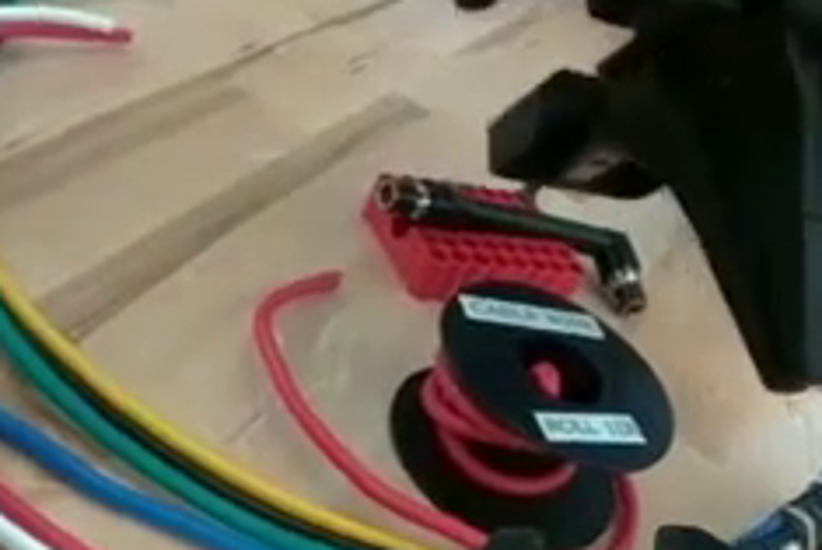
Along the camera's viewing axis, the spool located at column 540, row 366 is 29.1 cm out.
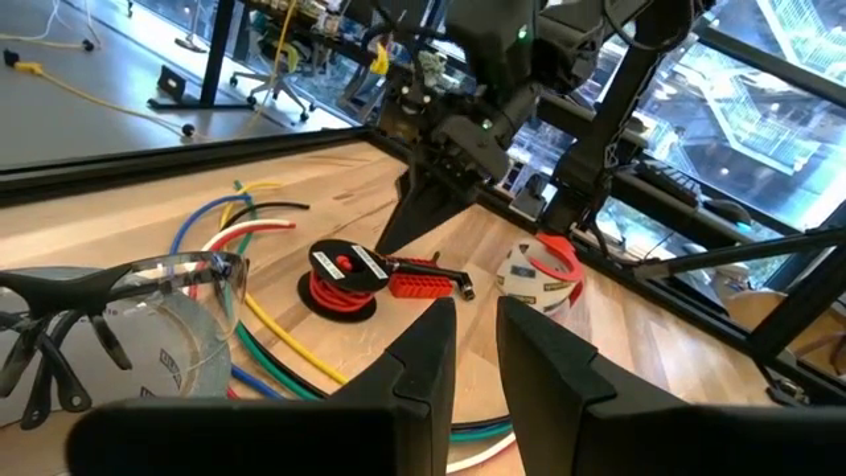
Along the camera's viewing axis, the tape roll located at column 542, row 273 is 45.4 cm out.
